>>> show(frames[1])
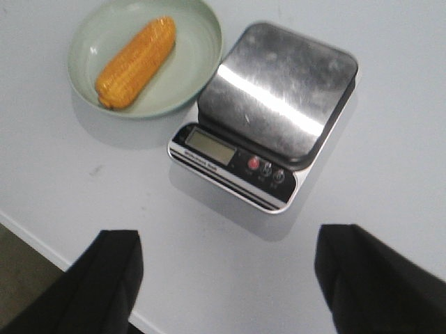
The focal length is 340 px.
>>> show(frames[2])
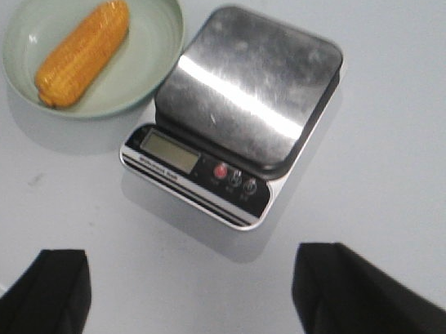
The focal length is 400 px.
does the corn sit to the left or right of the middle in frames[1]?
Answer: Left
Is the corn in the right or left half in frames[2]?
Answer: Left
